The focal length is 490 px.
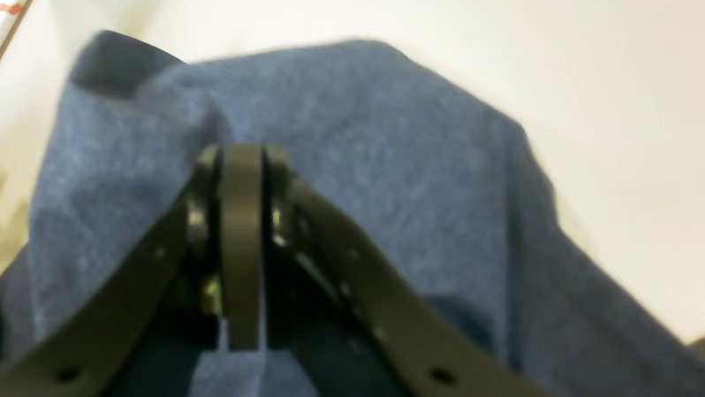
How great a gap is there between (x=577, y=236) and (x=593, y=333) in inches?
1.00

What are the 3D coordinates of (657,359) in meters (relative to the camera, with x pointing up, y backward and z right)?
(-0.039, -0.127, 0.072)

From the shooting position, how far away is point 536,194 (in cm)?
14.3

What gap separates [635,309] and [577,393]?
1.02 inches

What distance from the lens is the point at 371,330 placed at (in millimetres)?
67

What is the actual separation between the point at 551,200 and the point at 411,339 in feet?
0.304

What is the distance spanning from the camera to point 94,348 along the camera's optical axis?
0.190 feet

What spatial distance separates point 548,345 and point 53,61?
0.881 ft

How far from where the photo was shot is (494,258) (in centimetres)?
14.2

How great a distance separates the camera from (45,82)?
246 mm

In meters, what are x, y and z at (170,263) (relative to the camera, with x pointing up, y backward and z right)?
(-0.011, -0.076, -0.030)

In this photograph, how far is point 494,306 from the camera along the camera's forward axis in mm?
139

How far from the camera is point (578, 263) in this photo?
0.136 meters

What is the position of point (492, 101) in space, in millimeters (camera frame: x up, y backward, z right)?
(30, -155, 42)

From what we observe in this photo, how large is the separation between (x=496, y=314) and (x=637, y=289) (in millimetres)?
34

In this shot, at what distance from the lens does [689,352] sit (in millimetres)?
126

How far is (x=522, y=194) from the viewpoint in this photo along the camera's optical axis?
5.65 inches

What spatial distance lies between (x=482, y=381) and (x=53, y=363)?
52 mm
